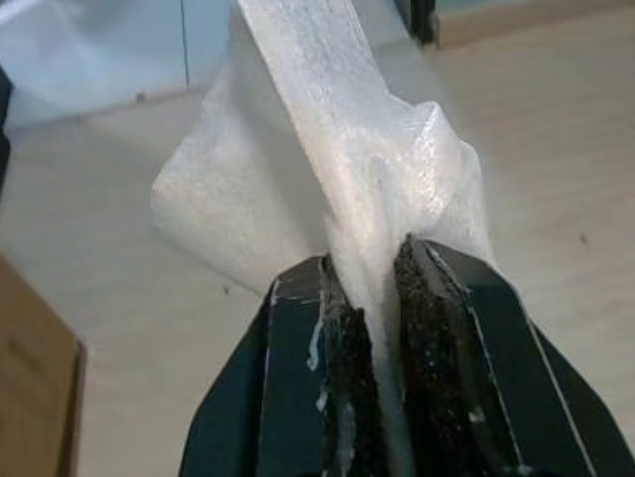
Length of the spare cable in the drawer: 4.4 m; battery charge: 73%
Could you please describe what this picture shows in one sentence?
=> A dark gripper with worn, rough-textured inner pads pinches a thin, crumpled white sheet above a pale floor, with a brown object at the lower left.
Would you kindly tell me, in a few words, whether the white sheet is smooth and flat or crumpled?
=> Crumpled and bunched up
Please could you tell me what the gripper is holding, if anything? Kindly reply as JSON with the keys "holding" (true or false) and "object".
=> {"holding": true, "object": "thin white tissue-like sheet"}
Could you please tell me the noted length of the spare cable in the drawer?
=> 4.4 m
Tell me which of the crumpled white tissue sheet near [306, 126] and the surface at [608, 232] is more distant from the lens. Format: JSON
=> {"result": "surface at [608, 232]"}
